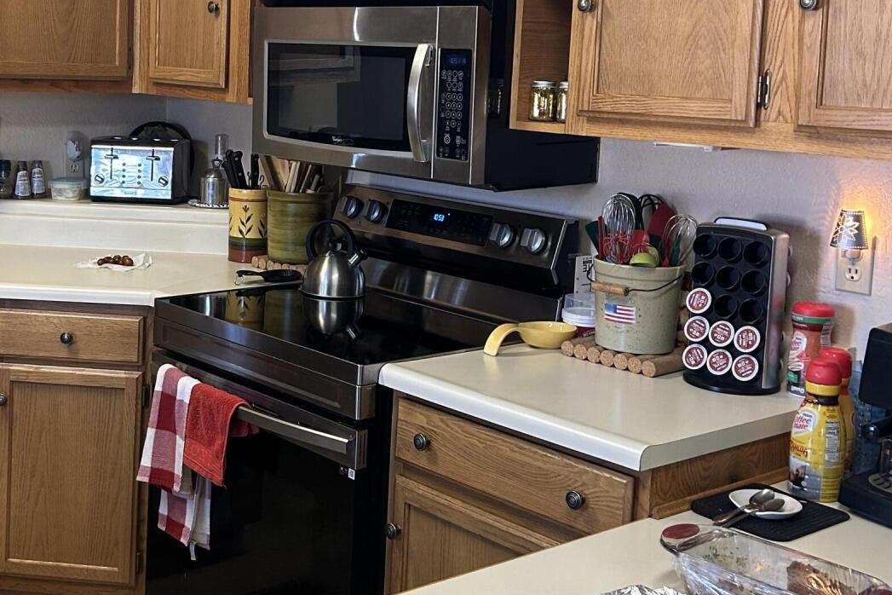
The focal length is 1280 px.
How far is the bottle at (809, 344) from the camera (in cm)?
243.6
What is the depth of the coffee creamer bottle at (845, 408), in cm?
231.0
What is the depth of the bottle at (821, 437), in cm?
220.7
